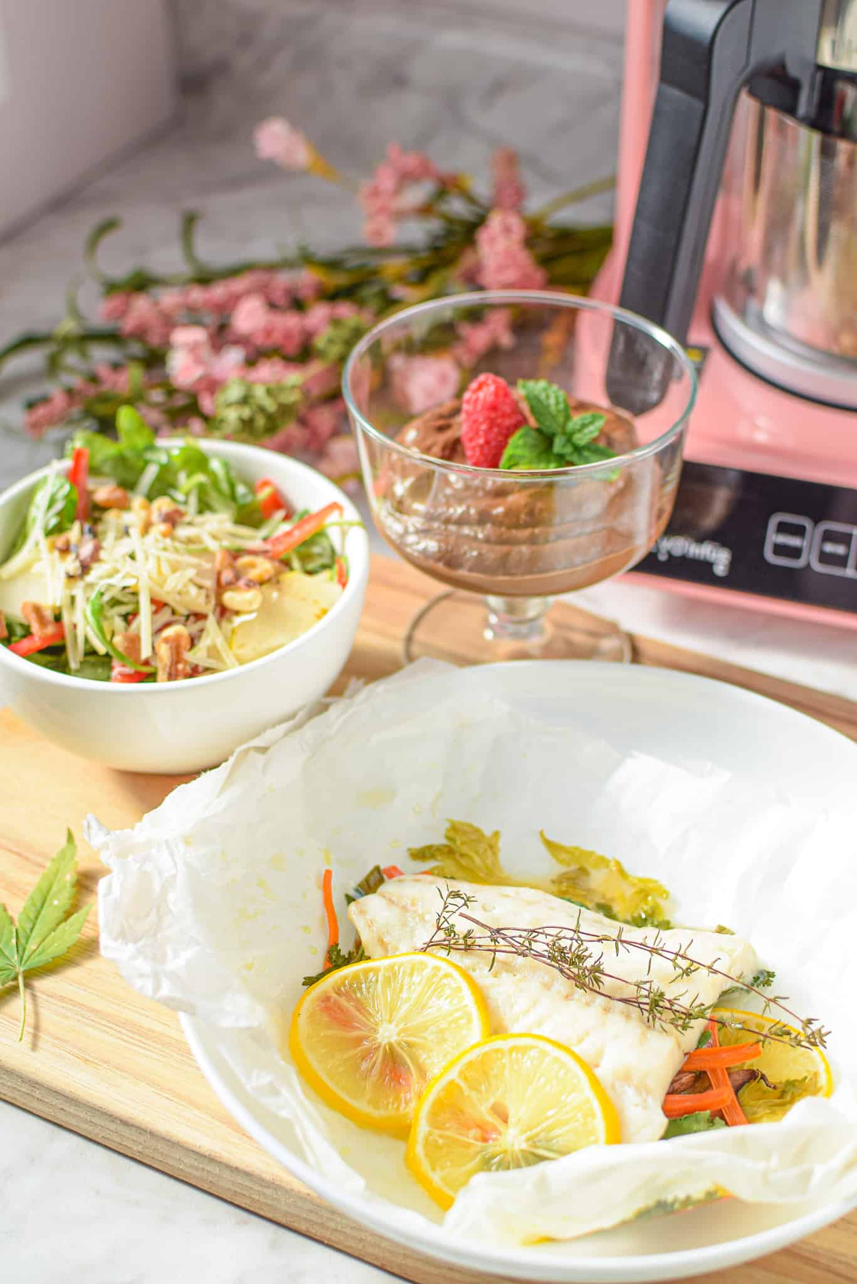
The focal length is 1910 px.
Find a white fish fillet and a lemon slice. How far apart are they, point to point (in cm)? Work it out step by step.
White fish fillet: at (557, 998), depth ~ 53.7 cm
Lemon slice: at (505, 1112), depth ~ 50.7 cm
Difference across the image ~ 2.9 cm
Depth difference = 53.7 - 50.7 = 3.0 cm
Straight-line distance = sqrt(difference across the image**2 + depth difference**2) = sqrt(2.9**2 + 3.0**2) = 4.2 cm
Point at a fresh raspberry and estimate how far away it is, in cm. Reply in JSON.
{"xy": [488, 420], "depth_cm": 61.5}
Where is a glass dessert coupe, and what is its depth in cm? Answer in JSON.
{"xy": [518, 509], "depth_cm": 59.4}
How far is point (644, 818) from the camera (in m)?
0.594
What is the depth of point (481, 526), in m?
0.601
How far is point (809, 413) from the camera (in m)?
0.646
